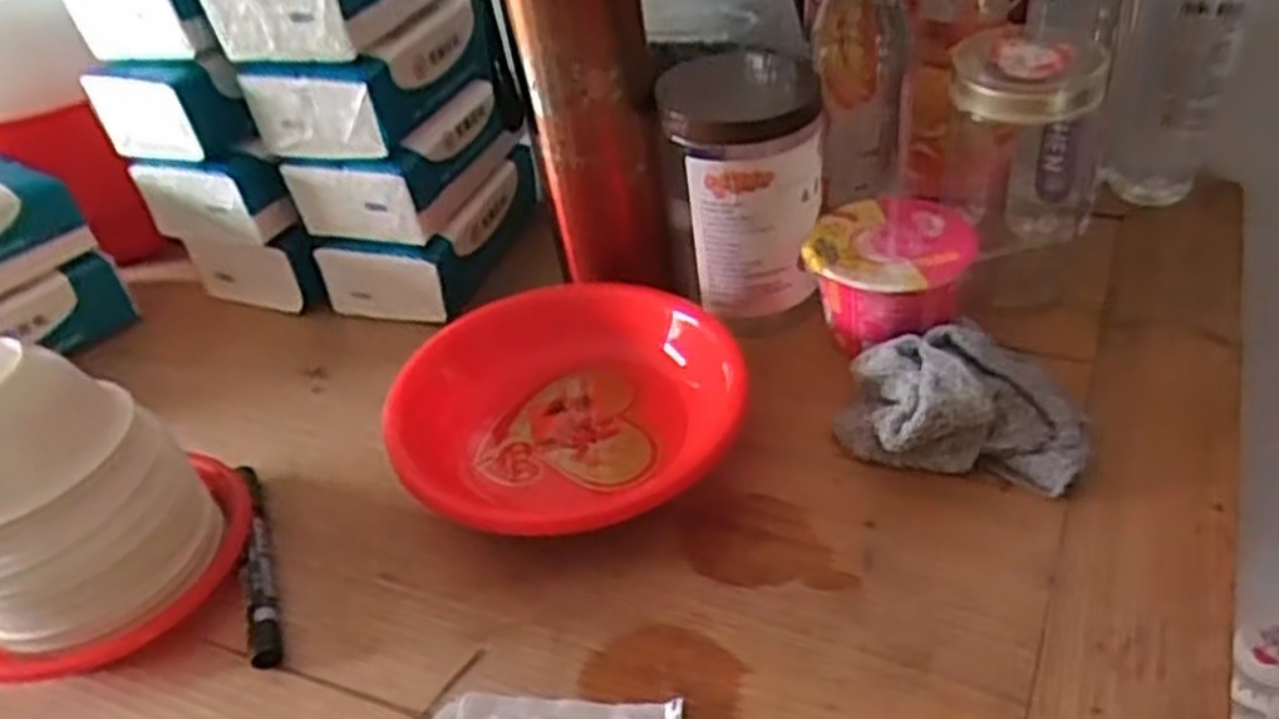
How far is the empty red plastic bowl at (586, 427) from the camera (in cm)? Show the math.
Opposite edges: (383, 411), (747, 411)
Real span parallel to the image plane: about 19.9 cm
Span in the image = 747 - 383 = 364 px
Focal length: about 1000 px
Depth = focal length * real span / span in the image = 1000 * 19.9 / 364 = 54.7 cm
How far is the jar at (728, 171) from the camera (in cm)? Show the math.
Opposite edges: (734, 48), (763, 320)
Real span parallel to the image plane: about 17.0 cm
Span in the image = sqrt((763 - 734)^2 + (320 - 48)^2) = 274 px
Depth = focal length * real span / span in the image = 1000 * 17.0 / 274 = 62.0 cm
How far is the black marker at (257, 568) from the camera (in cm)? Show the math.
Opposite edges: (250, 466), (268, 669)
Real span parallel to the image plane: about 10.4 cm
Span in the image = sqrt((268 - 250)^2 + (669 - 466)^2) = 204 px
Depth = focal length * real span / span in the image = 1000 * 10.4 / 204 = 51.0 cm
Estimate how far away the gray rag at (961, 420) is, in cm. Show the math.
Opposite edges: (841, 410), (1088, 458)
Real span parallel to the image plane: about 13.6 cm
Span in the image = sqrt((1088 - 841)^2 + (458 - 410)^2) = 252 px
Depth = focal length * real span / span in the image = 1000 * 13.6 / 252 = 54.0 cm
